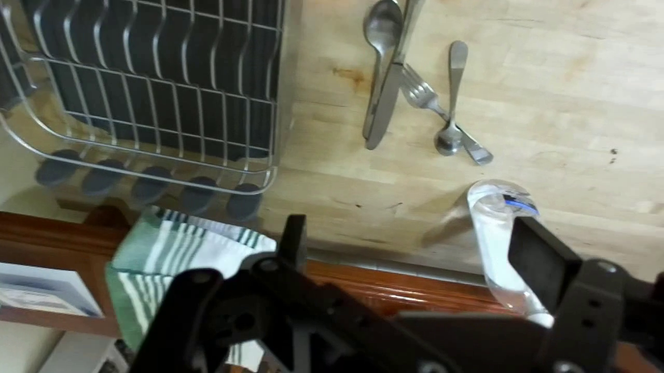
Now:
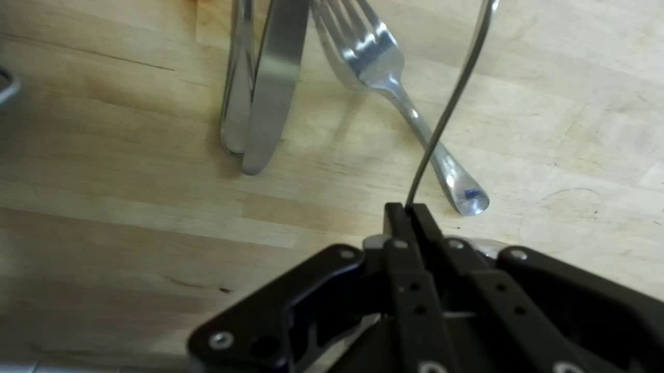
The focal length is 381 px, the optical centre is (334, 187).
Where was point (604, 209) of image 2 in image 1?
[569, 162]
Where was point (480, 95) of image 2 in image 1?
[485, 108]
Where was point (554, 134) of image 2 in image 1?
[529, 124]
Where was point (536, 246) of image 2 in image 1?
[530, 184]
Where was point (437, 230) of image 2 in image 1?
on the gripper
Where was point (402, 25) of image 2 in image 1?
[444, 83]
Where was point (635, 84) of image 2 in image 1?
[569, 99]
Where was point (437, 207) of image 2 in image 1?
[469, 162]
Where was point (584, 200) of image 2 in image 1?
[555, 158]
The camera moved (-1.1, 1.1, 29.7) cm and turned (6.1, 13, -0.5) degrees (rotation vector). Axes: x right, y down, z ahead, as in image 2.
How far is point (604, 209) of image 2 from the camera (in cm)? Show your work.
Match in image 1: (569, 162)
Lens distortion: small
With the camera's turn undone = (569, 162) rotated by (-6.1, -13, 0.5) degrees = (463, 205)
Parallax in x = 463 - 604 = -141 px
Pixels from centre = 463 - 334 = 129 px
Depth = (focal length * move right - pixels from centre * move ahead) / parallax = (381 * (-1.1) - 129 * 29.7) / (-141) = (-419.1 - 3831.3) / (-141) = -4250.4 / (-141) = 30.1 cm
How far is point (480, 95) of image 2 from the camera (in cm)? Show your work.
Match in image 1: (485, 108)
Lens distortion: small
With the camera's turn undone = (485, 108) rotated by (-6.1, -13, 0.5) degrees = (391, 154)
Parallax in x = 391 - 480 = -89 px
Pixels from centre = 391 - 334 = 57 px
Depth = (focal length * move right - pixels from centre * move ahead) / parallax = (381 * (-1.1) - 57 * 29.7) / (-89) = (-419.1 - 1692.9) / (-89) = -2112 / (-89) = 23.7 cm
